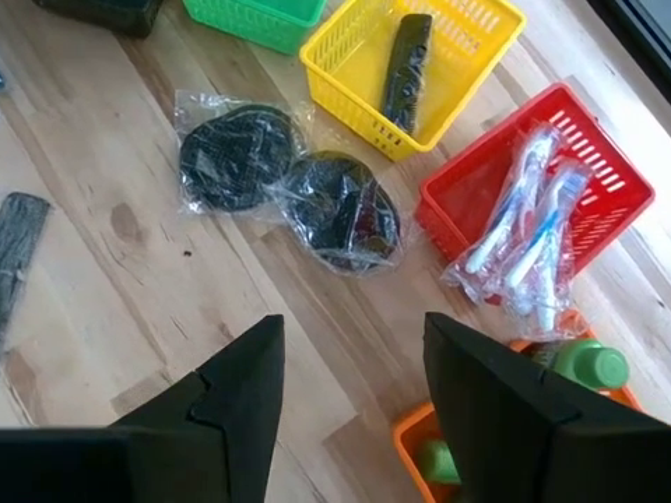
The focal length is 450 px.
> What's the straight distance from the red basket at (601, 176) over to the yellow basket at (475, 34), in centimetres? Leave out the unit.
15.4
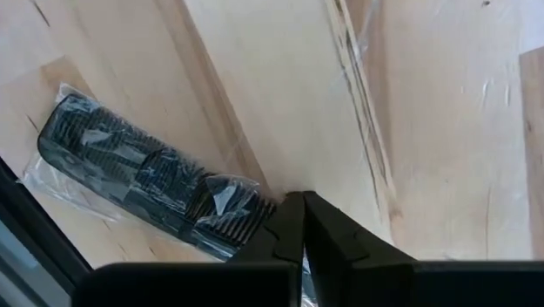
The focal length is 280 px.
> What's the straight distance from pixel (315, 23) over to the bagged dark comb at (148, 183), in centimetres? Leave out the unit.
7.5
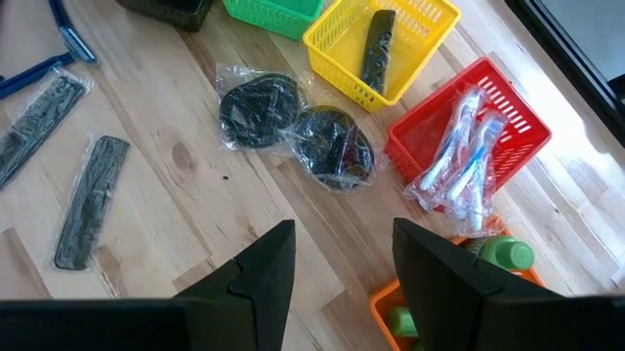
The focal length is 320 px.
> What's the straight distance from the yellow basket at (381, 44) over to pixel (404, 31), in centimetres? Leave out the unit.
4.9
